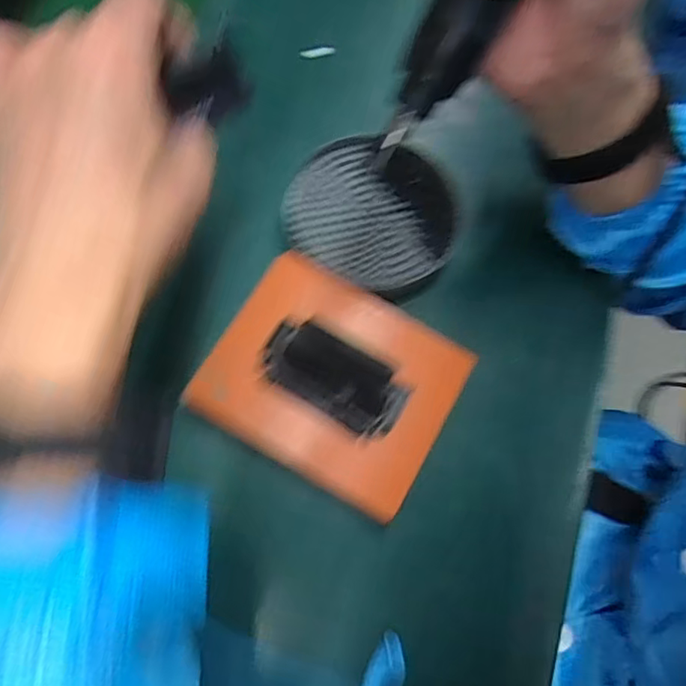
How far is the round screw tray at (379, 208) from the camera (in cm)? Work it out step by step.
Edge pixels: (295, 175), (449, 260)
True size: about 11.7 cm
Size in pixels = sqrt((449 - 295)^2 + (260 - 175)^2) = 176 px
Focal length: about 540 px
Depth = focal length * true size / size in pixels = 540 * 11.7 / 176 = 35.9 cm
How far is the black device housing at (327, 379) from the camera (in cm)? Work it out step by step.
Edge pixels: (271, 334), (400, 415)
True size: about 9.1 cm
Size in pixels = sqrt((400 - 271)^2 + (415 - 334)^2) = 152 px
Depth = focal length * true size / size in pixels = 540 * 9.1 / 152 = 32.3 cm
